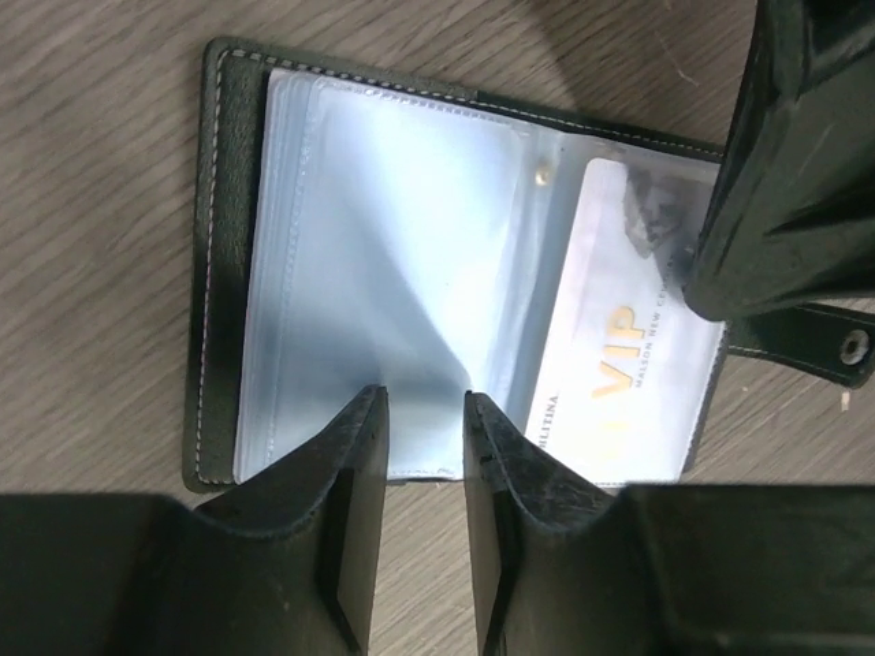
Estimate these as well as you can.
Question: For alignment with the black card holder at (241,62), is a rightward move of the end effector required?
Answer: No

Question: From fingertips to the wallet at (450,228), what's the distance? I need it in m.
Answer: 0.044

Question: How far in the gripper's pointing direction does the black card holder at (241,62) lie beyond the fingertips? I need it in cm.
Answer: 3.8

